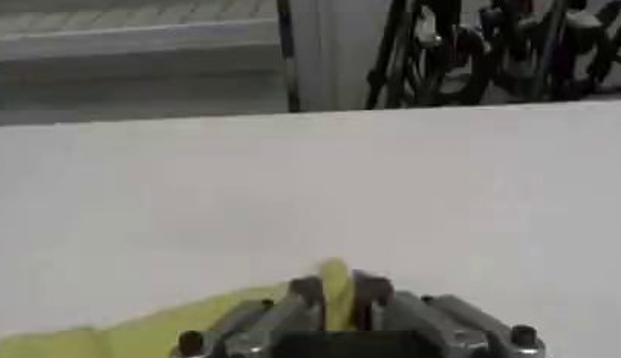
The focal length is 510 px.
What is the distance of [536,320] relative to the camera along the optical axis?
0.205m

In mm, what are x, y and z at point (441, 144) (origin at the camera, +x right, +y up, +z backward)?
(85, 22, -326)

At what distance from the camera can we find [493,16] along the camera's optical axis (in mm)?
887

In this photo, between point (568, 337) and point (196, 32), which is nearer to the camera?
point (568, 337)

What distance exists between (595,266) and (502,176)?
79mm

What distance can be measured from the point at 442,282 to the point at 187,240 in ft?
0.433

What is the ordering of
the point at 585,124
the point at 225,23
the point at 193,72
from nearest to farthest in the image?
the point at 585,124 → the point at 225,23 → the point at 193,72

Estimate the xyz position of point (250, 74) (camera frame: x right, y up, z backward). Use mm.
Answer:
(-141, 246, -1200)

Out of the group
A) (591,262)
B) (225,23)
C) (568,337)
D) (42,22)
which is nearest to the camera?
(568,337)

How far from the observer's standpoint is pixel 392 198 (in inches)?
11.17

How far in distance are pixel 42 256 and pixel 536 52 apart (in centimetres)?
89.5

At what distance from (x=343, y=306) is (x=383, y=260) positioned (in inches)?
1.49

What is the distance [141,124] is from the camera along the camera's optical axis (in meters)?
0.386

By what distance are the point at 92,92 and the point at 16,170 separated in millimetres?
992

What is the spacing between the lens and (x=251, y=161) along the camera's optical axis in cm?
32.8

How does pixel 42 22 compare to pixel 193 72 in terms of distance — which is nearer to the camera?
pixel 42 22

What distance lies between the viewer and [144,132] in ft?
1.235

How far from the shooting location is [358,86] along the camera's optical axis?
1331 mm

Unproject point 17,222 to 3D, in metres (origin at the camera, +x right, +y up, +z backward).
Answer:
(-0.169, -0.025, -0.296)

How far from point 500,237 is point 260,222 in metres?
0.125

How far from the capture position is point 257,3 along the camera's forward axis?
0.889 m

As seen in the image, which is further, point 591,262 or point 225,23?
point 225,23

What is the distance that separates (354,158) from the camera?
320mm
